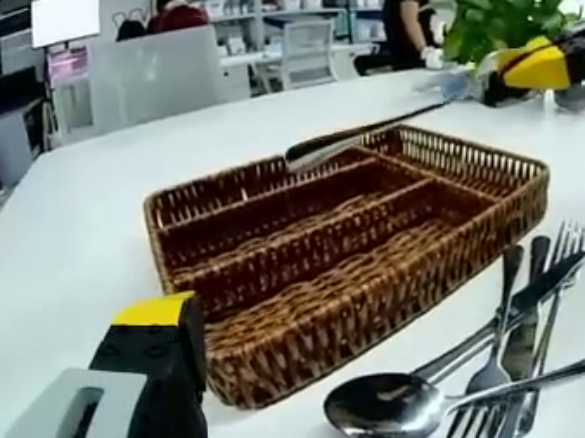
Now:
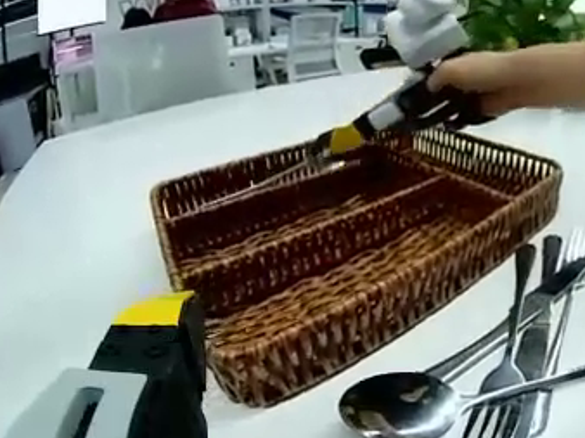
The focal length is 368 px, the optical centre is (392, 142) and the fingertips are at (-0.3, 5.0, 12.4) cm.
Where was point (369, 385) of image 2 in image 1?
[354, 386]
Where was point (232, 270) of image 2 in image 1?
[223, 277]
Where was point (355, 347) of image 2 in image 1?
[342, 349]
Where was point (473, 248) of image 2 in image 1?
[458, 250]
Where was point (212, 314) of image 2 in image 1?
[204, 319]
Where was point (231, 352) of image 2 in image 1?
[220, 355]
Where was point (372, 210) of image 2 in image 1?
[359, 215]
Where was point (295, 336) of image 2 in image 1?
[280, 339]
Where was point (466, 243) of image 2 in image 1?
[451, 245]
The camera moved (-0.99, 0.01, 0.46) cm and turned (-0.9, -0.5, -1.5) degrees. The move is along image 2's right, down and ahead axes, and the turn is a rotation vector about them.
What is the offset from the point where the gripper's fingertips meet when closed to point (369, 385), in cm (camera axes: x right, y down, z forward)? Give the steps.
In image 1: (354, 386)
Lens distortion: too large to triangulate
Depth ~ 15.5 cm
Right of the camera ~ -1.1 cm
Down from the camera ~ 12.2 cm
From the fingertips = (right, down, depth) - fingertips = (-1.1, 12.2, 15.5) - (-0.3, 5.0, 12.4) = (-0.8, 7.2, 3.1) cm
Is that point where the fingertips would close? no
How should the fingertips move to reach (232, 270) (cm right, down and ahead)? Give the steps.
In image 1: (223, 277)
Lens distortion: too large to triangulate
Depth ~ 21.8 cm
Right of the camera ~ -10.7 cm
Down from the camera ~ 8.6 cm
From the fingertips = (right, down, depth) - fingertips = (-10.7, 8.6, 21.8) - (-0.3, 5.0, 12.4) = (-10.4, 3.6, 9.4) cm
Is that point where the fingertips would close? no
